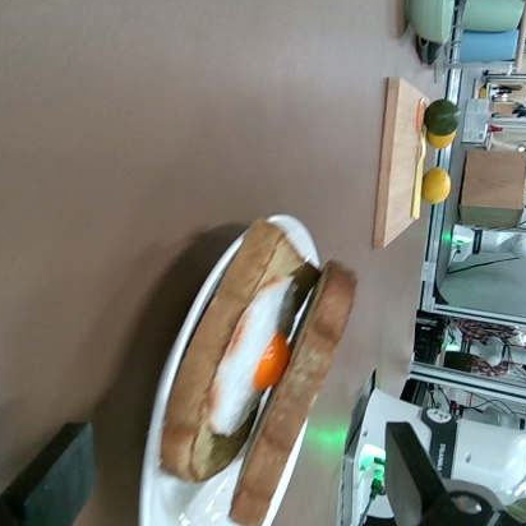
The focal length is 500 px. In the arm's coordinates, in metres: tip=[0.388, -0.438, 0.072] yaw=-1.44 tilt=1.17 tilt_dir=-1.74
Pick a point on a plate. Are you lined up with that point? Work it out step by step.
Plate: at (183, 513)
Going straight down, the gripper lands at: (71, 380)
Offset right in the image ~ 0.038 m
Offset up in the image ~ -0.104 m
Image right, in the arm's axes = (cos(yaw), sin(yaw)) = (cos(-1.44), sin(-1.44)) = (0.130, -0.991)
Image up, in the arm's axes = (-sin(yaw), cos(yaw)) = (0.991, 0.130)
Move = offset right * image right + offset up * image up = 0.038 * (0.130, -0.991) + (-0.104) * (0.991, 0.130) = (-0.098, -0.051) m
Target = tip + move = (0.388, -0.438) + (-0.098, -0.051) = (0.290, -0.489) m
Distance to move = sqrt((-0.098)**2 + (-0.051)**2) = 0.110 m
Lined up (within 0.02 m)? 0.110 >= 0.02, so no
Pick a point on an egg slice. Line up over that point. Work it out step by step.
Egg slice: at (257, 355)
Going straight down, the gripper lands at: (71, 380)
Offset right in the image ~ 0.074 m
Offset up in the image ~ -0.022 m (as if seen from straight overhead; perspective puts the point's pixel above the landing spot)
Image right, in the arm's axes = (cos(yaw), sin(yaw)) = (cos(-1.44), sin(-1.44)) = (0.130, -0.991)
Image up, in the arm's axes = (-sin(yaw), cos(yaw)) = (0.991, 0.130)
Move = offset right * image right + offset up * image up = 0.074 * (0.130, -0.991) + (-0.022) * (0.991, 0.130) = (-0.012, -0.076) m
Target = tip + move = (0.388, -0.438) + (-0.012, -0.076) = (0.376, -0.514) m
Distance to move = sqrt((-0.012)**2 + (-0.076)**2) = 0.077 m
Lined up before the move (within 0.02 m)? 0.077 >= 0.02, so no
